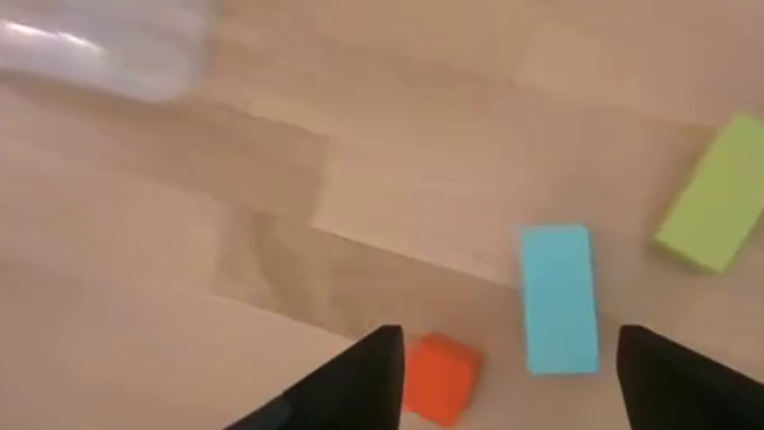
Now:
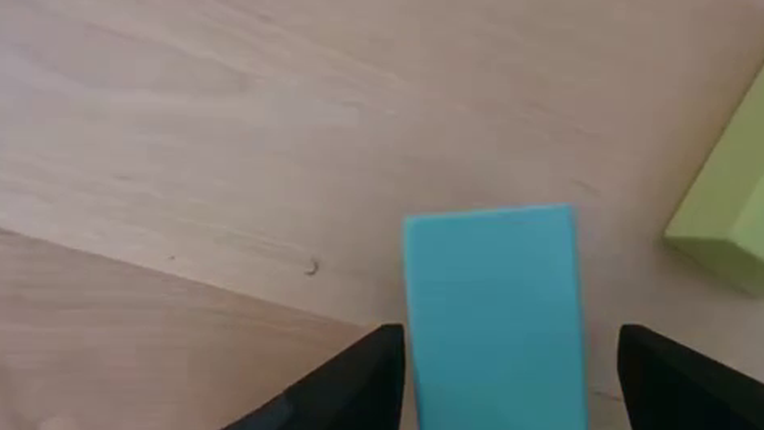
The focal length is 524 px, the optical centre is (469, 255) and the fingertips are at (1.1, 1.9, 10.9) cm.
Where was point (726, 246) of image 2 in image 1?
[664, 241]
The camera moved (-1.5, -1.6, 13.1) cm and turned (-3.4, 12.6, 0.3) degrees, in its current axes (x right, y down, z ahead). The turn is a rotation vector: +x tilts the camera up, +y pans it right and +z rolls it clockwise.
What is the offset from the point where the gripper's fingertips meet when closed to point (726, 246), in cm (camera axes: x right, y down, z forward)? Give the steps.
In image 1: (664, 241)
Lens distortion: small
Corrected for the turn = (664, 241) rotated by (3.4, -12.6, -0.3) degrees = (541, 211)
Shift in x = 541 − 726 = -185 px
Pixels from centre = 541 − 469 = 72 px
Depth = (focal length × move right − pixels from centre × move ahead) / shift = (524 × (-1.5) − 72 × 13.1) / (-185) = (-786 − 943.2) / (-185) = -1729.2 / (-185) = 9.3 cm
Right of the camera = (x − centre x) × depth / focal length = (726 − 469) × 9.3 / 524 = 4.6 cm
Down from the camera = (y − centre y) × depth / focal length = (246 − 255) × 9.3 / 524 = -0.2 cm
Offset = (right, down, depth) − fingertips = (4.6, -0.2, 9.3) − (1.1, 1.9, 10.9) = (3.5, -2.1, -1.6) cm
Would the fingertips close on that exact spot? no
